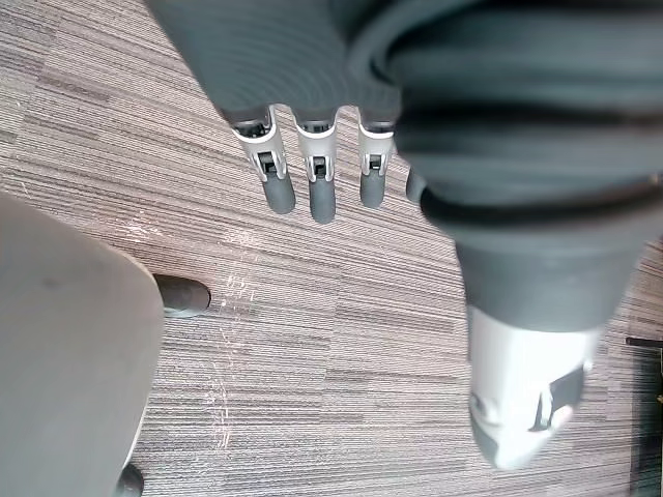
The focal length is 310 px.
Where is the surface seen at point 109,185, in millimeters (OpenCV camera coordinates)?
(-365, -114, 494)

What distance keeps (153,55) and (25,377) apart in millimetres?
613

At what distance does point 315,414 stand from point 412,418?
23.2 cm

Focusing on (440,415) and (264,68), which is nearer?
(264,68)

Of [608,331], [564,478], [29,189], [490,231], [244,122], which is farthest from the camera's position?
[608,331]

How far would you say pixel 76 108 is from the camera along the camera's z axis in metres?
0.49

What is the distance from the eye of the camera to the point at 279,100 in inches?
3.32

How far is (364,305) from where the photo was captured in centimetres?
66.6

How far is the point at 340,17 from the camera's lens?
0.191 feet

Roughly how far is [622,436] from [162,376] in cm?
139.2

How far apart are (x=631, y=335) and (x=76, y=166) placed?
1636 millimetres

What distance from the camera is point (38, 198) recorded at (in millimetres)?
457

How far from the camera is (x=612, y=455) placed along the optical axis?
1.00m

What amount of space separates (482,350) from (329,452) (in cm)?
64.0

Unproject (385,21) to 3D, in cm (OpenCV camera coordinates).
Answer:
(0.8, -4.1, 5.4)

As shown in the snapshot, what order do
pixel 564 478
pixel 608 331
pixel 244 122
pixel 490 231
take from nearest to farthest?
pixel 490 231
pixel 244 122
pixel 564 478
pixel 608 331

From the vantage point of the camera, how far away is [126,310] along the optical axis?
180 mm

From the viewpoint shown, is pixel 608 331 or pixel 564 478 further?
pixel 608 331

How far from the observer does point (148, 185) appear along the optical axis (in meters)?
0.52

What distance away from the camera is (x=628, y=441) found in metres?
1.04

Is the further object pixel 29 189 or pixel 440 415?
pixel 440 415

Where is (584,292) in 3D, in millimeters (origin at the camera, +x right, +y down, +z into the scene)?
(45, 6, 58)

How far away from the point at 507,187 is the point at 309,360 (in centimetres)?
59.7
